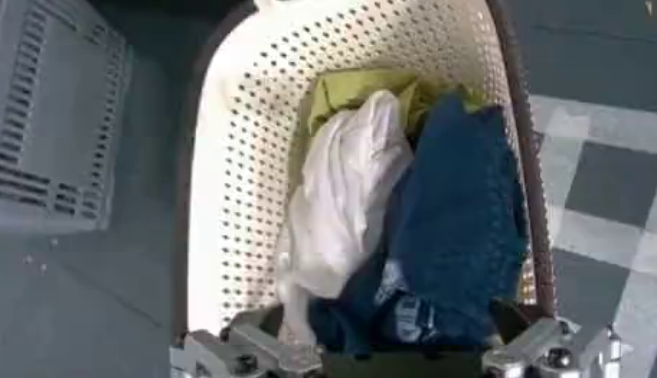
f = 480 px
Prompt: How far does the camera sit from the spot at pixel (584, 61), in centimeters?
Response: The depth is 51.1 centimeters.

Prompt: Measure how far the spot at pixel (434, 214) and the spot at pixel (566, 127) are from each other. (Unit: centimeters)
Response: It's about 20.0 centimeters.

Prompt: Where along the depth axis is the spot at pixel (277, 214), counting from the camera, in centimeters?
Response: Roughly 53.6 centimeters.

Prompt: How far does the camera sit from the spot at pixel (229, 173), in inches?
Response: 19.0 inches from the camera.

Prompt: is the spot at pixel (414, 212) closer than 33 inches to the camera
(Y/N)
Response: Y.

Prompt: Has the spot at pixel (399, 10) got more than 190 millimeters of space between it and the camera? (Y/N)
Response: Y.

